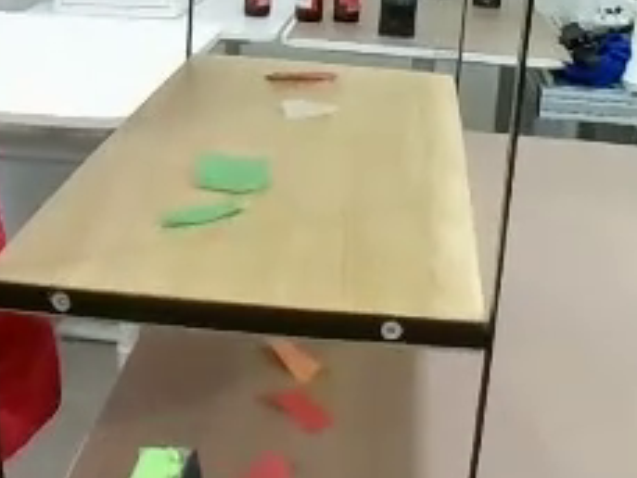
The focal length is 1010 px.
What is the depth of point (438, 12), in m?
2.50
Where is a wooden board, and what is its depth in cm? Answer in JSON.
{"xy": [354, 251], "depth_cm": 43.0}
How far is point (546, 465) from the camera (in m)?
0.57
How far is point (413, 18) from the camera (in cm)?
218.7
